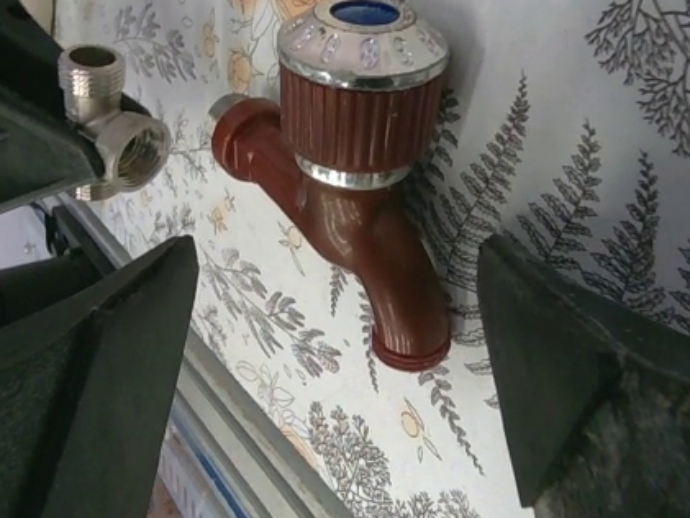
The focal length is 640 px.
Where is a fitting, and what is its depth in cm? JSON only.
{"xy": [130, 140], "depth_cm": 19.9}
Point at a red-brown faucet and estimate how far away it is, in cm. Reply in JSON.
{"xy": [330, 151], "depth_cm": 14.1}
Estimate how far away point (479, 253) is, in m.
0.152
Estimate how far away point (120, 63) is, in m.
0.202
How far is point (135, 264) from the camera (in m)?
0.124
